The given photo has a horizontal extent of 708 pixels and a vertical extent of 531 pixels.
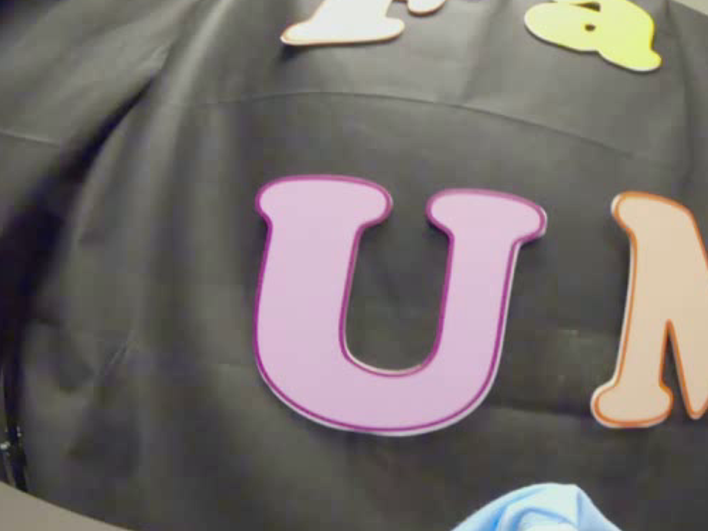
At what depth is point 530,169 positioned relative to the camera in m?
0.51

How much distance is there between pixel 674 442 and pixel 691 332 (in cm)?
15.7

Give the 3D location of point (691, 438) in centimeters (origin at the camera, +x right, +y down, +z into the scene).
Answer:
(38.7, 22.5, 39.8)

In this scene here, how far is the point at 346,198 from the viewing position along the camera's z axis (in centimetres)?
51.6

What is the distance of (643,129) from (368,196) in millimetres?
371

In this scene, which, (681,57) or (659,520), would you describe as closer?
(659,520)

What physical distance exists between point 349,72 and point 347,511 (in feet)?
1.99

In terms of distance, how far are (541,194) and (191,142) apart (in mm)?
456

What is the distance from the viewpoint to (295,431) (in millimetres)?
472

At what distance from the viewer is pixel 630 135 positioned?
0.51 meters

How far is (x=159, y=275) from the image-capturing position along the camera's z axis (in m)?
0.54

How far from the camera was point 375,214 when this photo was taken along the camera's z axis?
1.663 feet

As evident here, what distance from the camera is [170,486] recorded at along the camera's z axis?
481mm

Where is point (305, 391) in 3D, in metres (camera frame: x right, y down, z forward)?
(-0.057, 0.146, 0.478)

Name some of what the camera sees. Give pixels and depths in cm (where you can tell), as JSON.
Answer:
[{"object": "black cloth wall", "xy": [537, 467], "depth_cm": 42.0}, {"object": "light blue garment", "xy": [537, 523]}]

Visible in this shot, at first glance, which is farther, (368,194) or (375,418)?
(368,194)

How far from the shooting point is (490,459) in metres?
0.43
